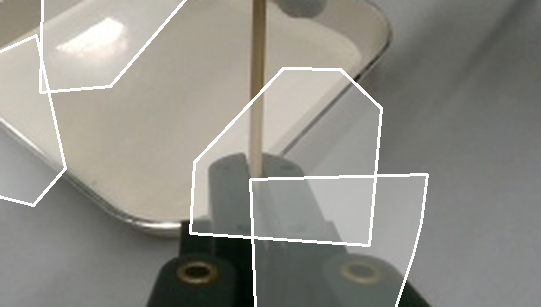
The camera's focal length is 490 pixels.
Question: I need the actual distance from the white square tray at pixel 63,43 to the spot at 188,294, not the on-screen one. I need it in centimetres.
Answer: Approximately 18.6 centimeters.

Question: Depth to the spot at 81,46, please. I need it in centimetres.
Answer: Close to 21.5 centimeters.

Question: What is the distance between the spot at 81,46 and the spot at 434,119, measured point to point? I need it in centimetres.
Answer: About 15.7 centimeters.

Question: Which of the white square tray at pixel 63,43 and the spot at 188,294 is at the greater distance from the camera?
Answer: The white square tray at pixel 63,43, it's more distant.

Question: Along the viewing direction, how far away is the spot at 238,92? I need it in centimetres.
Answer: Somewhere near 20.4 centimeters.

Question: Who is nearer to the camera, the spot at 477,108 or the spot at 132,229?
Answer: The spot at 132,229.

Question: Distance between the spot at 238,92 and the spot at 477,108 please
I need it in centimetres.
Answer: Looks like 9.9 centimeters.

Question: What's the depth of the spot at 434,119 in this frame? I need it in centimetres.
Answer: The depth is 20.8 centimeters.

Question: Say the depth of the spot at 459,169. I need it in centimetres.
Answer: Its depth is about 19.1 centimeters.

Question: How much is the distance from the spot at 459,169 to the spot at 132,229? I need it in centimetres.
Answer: Approximately 12.2 centimeters.

